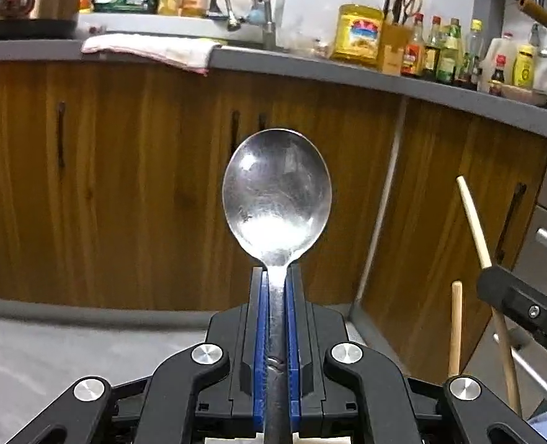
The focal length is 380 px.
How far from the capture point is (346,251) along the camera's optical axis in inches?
43.02

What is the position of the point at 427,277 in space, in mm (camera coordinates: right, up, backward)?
(363, -136, -851)

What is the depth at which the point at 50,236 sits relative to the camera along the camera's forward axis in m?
0.853

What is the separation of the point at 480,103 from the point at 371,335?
743 mm

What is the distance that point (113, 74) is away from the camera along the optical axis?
0.734m

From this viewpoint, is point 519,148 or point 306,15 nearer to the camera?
point 519,148

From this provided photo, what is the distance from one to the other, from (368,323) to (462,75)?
869mm

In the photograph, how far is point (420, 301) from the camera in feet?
2.869

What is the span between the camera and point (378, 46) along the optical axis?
1.217 m

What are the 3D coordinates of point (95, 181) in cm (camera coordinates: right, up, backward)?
(-41.7, 8.9, -82.6)

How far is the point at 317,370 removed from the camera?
0.082 meters

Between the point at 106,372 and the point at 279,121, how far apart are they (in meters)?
0.783

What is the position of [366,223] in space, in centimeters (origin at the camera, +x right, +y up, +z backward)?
(26.3, -0.7, -106.8)

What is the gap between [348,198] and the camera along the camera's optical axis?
3.336 feet

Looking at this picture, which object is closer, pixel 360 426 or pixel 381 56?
pixel 360 426

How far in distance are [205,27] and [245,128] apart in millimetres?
624

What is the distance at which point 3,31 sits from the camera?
2.228 ft

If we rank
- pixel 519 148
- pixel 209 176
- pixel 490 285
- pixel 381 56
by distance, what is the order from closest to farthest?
pixel 490 285, pixel 519 148, pixel 209 176, pixel 381 56

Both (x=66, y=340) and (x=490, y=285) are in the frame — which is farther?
(x=66, y=340)

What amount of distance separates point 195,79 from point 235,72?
0.301ft

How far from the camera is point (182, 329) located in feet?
3.558

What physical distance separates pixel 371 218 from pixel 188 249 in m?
0.513

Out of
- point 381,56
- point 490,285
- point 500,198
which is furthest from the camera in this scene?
point 381,56
